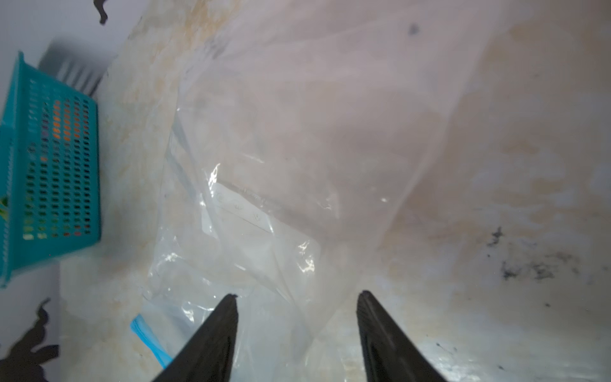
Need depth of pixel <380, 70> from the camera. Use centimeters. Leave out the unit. 13.7
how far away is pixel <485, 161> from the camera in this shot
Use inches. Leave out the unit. 4.2
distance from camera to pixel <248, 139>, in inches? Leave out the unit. 7.8
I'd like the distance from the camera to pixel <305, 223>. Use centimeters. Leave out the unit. 16.1
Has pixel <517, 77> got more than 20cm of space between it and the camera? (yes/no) no
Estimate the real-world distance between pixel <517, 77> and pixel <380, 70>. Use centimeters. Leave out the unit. 6.6
